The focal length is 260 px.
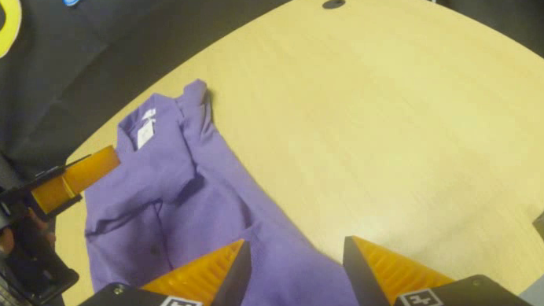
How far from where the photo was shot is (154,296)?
2.92 inches

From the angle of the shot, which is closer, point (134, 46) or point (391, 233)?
point (391, 233)

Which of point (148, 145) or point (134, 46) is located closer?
point (148, 145)

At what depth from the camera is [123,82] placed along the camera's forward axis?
0.66m

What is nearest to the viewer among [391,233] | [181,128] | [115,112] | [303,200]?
[391,233]

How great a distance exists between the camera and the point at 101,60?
0.58 metres

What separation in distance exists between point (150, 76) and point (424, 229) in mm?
785

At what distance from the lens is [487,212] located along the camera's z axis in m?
0.17

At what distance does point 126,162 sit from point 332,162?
1.261 feet

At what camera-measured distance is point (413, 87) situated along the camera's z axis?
0.914 feet

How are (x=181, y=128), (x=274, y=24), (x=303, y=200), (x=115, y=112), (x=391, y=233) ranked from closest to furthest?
(x=391, y=233), (x=303, y=200), (x=181, y=128), (x=274, y=24), (x=115, y=112)

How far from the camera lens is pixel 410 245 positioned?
19.2cm

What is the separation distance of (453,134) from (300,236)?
20.4cm

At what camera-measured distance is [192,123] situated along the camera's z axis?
1.304 ft

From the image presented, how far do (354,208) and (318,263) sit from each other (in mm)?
72

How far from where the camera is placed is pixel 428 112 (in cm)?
25.1

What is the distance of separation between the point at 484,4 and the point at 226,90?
74.4 cm

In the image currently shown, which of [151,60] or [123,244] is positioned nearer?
[123,244]

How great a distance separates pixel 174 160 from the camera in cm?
35.6

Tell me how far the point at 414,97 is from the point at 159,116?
482 mm

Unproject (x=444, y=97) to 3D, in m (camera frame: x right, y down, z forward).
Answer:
(0.211, -0.072, 0.249)

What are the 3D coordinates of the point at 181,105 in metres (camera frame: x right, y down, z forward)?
(-0.187, -0.105, 0.483)

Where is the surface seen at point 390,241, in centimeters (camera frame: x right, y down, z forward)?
(10.7, 9.6, 20.3)
